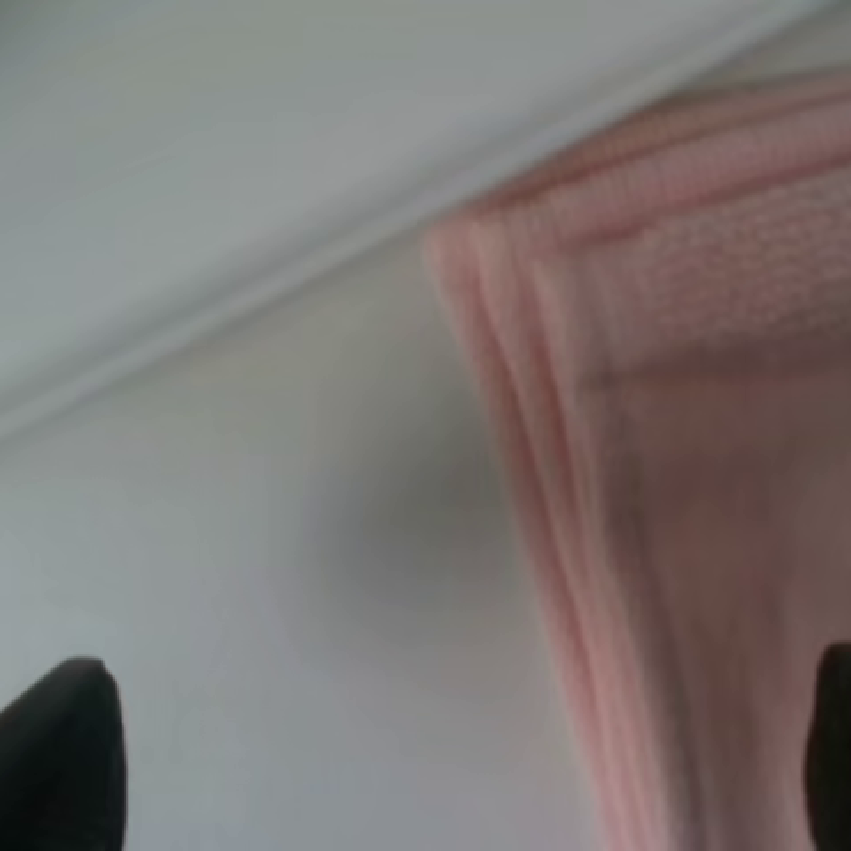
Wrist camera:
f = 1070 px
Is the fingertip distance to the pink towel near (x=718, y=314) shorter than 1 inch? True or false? false
